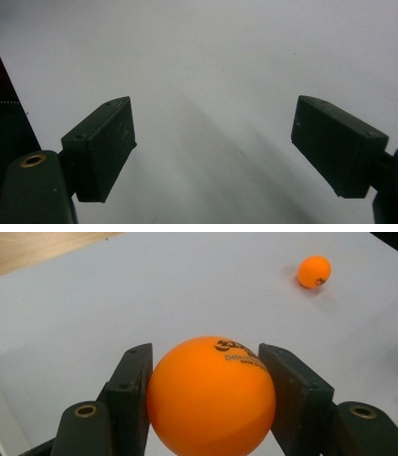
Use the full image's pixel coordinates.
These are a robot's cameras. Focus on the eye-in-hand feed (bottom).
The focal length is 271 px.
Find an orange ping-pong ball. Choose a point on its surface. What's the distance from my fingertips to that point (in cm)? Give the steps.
Where the fingertips would meet: pixel (202, 367), depth ≈ 11.2 cm
Orange ping-pong ball: pixel (210, 400), depth ≈ 7.8 cm
Ahead = object depth - fingertip depth = 7.8 - 11.2 = -3.4 cm
Right of the fingertips ≈ 0.0 cm
Down from the fingertips ≈ 0.9 cm
Total distance = √(ahead² + right² + down²) = √((-3.4)² + 0.0² + 0.9²) = 3.5 cm
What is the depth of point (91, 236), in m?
0.395
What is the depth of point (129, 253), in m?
0.355
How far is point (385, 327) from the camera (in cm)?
35.0
